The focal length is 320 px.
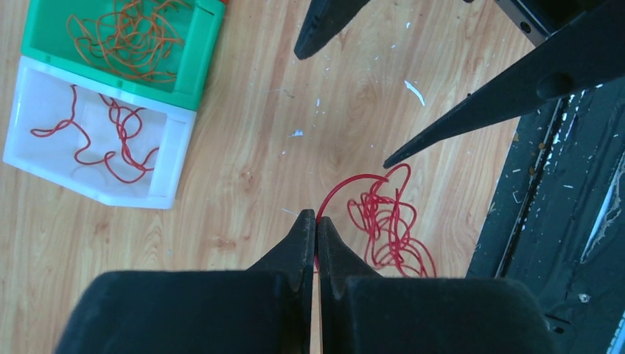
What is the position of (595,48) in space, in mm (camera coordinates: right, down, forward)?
(73, -35, 83)

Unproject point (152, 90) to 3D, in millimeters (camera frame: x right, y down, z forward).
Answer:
(-169, -92, 324)

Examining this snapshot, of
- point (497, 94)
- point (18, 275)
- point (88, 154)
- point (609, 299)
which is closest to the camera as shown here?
point (497, 94)

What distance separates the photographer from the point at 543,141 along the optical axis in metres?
0.330

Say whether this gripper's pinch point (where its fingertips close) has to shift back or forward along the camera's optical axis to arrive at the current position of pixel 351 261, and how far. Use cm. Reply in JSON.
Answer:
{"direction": "back", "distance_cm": 5.9}

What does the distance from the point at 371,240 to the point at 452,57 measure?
0.217 metres

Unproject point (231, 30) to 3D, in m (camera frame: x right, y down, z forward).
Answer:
(-0.103, -0.176, 0.373)

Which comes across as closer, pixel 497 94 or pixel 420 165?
pixel 497 94

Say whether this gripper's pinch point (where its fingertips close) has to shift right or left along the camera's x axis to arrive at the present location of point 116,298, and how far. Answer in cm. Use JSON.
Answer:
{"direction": "left", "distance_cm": 2.0}

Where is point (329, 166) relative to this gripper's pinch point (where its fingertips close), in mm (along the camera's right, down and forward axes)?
(14, -35, 219)

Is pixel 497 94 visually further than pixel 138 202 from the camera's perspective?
No

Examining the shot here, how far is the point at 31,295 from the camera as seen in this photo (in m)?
0.464

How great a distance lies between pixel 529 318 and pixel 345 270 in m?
0.053

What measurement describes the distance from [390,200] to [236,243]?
0.198 m

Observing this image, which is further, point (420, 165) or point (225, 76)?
point (225, 76)

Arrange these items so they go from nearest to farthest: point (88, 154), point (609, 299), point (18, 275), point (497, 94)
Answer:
point (497, 94) → point (609, 299) → point (88, 154) → point (18, 275)

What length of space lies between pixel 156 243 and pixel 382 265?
0.294 metres

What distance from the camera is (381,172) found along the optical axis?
0.359 metres

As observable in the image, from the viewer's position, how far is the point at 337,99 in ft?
1.179

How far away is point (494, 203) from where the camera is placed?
13.60 inches

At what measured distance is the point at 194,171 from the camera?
0.399 m

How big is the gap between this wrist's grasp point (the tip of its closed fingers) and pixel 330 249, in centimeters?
5.1

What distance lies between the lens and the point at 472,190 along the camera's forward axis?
344 millimetres

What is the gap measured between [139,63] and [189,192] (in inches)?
6.69

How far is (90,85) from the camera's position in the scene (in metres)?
0.322

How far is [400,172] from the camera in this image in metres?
0.355

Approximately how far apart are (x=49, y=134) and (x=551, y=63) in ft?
1.474
